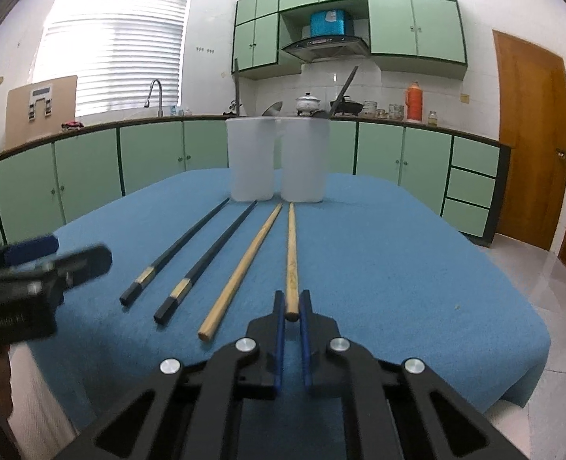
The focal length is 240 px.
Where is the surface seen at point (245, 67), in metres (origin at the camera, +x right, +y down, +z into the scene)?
(-0.409, -1.731, 2.143)

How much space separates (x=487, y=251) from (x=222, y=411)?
6.356 feet

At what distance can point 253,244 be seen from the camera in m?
0.212

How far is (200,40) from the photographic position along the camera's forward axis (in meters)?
1.805

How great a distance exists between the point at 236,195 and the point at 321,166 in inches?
5.17

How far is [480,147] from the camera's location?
117.9 centimetres

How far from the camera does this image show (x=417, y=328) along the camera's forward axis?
0.394 feet

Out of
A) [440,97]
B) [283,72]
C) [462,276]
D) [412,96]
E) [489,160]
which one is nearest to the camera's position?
[462,276]

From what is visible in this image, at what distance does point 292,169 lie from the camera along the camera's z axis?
1.109 feet

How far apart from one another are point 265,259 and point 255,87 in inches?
119.21

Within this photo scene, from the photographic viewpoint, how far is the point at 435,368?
92 millimetres

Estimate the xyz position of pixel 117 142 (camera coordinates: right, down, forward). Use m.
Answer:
(-0.994, -0.531, 1.142)

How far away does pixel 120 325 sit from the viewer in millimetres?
116

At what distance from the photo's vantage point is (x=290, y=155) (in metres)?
0.330

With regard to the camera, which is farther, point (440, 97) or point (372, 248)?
point (440, 97)

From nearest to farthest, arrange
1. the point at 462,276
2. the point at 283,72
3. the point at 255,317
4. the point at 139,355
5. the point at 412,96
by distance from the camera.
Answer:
the point at 139,355 < the point at 255,317 < the point at 462,276 < the point at 412,96 < the point at 283,72

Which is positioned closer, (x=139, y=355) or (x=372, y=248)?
(x=139, y=355)

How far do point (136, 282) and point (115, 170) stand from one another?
1431 millimetres

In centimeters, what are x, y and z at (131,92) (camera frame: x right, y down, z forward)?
(-126.7, -115.6, 148.7)

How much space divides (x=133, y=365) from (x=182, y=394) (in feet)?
0.211

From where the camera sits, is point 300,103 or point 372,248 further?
point 300,103

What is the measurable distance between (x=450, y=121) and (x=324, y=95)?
1.278 meters

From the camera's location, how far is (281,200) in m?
0.362
